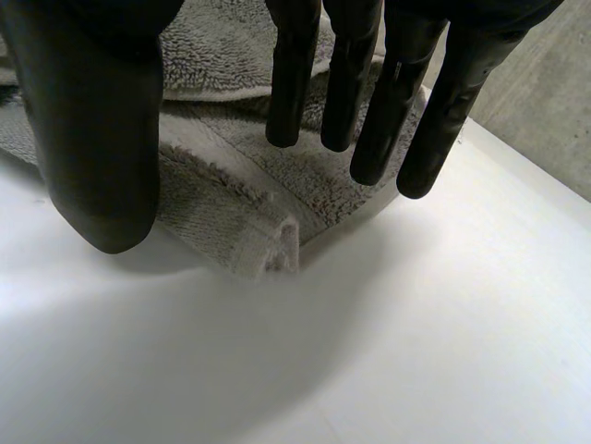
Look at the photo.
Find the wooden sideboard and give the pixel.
Not in this picture
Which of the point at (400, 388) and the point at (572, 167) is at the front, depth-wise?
The point at (400, 388)
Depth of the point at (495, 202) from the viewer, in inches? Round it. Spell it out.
Eleven inches
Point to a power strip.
No power strip in view
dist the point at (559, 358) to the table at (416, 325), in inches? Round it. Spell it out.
Three inches
